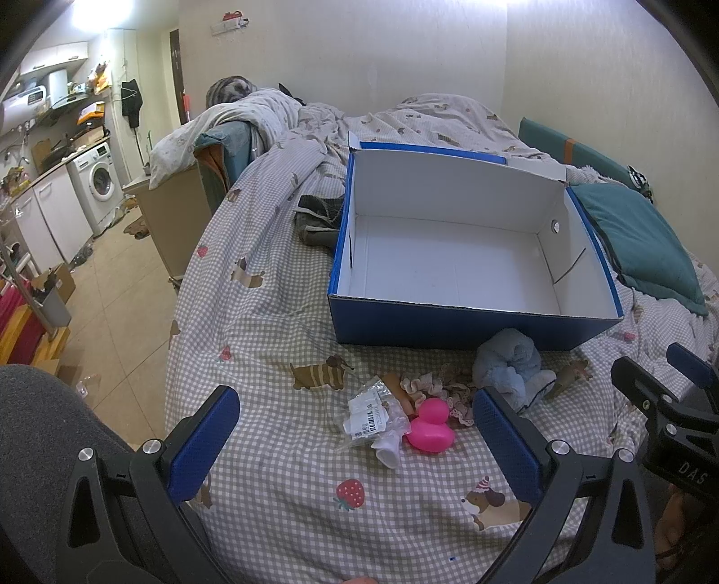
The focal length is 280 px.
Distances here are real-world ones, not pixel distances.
<question>Pixel column 381, row 309 to pixel column 136, row 280, how far? Reply in plain English.</question>
<answer>About 156.9 cm, straight-line.</answer>
<question>Pixel column 268, row 299 to pixel column 413, row 357, how far? Reply in plain English.</question>
<answer>About 20.4 cm, straight-line.</answer>
<question>Pixel column 314, row 91 to pixel column 321, row 320, how far? Reply in plain English.</question>
<answer>About 158.8 cm, straight-line.</answer>
<question>Which is further into the scene, pixel column 136, row 280 or pixel column 413, row 357? Reply in plain English.</question>
<answer>It would be pixel column 136, row 280.</answer>
<question>Pixel column 381, row 309 and pixel column 321, row 320: which one is nearer to the camera? Reply in plain English.</question>
<answer>Pixel column 381, row 309 is closest.</answer>
